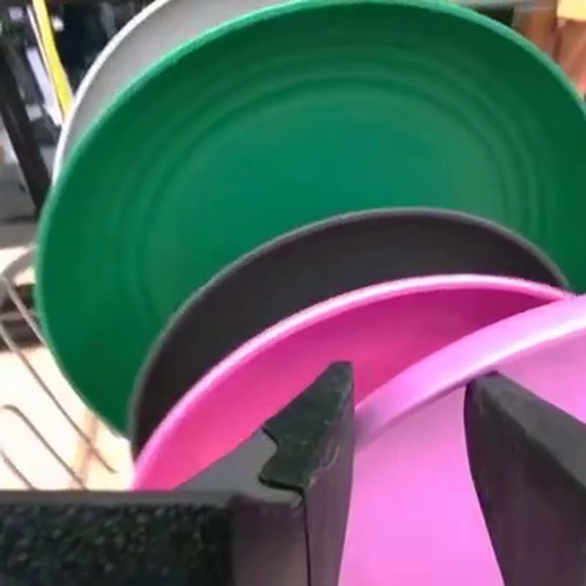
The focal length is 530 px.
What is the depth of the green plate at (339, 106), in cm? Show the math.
Physical size: about 20.6 cm
Opposite edges: (38, 265), (581, 103)
Size in the image = sqrt((581 - 38)^2 + (265 - 103)^2) = 567 px
Depth = focal length * physical size / size in the image = 530 * 20.6 / 567 = 19.3 cm
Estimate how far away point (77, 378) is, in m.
0.198
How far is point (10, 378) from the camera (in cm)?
39.7
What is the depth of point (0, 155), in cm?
86.9
